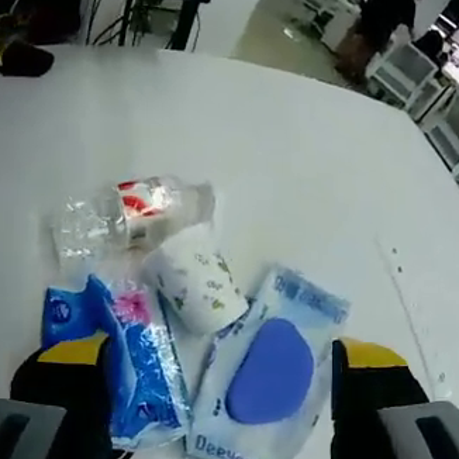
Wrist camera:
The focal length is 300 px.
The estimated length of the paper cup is 8 centimetres.
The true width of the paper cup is 6 centimetres.
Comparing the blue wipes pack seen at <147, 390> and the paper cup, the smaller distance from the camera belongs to the blue wipes pack.
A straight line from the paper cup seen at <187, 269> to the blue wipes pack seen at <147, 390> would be 10 centimetres long.
